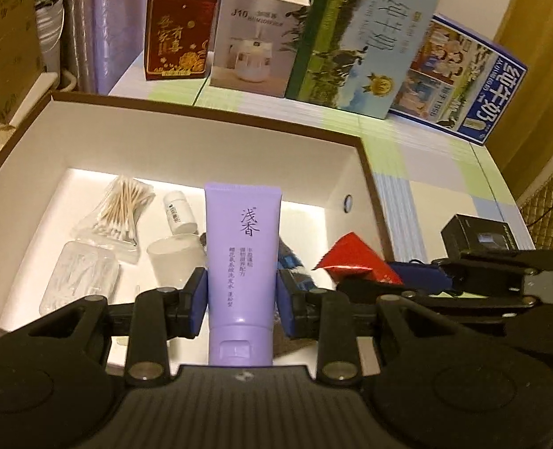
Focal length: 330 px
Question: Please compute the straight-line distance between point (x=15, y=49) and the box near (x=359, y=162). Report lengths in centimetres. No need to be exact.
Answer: about 113 centimetres

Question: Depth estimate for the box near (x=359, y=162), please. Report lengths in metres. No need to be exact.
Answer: about 0.33 metres

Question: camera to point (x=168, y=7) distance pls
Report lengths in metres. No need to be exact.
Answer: about 0.41 metres

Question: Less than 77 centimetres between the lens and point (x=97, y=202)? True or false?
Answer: true

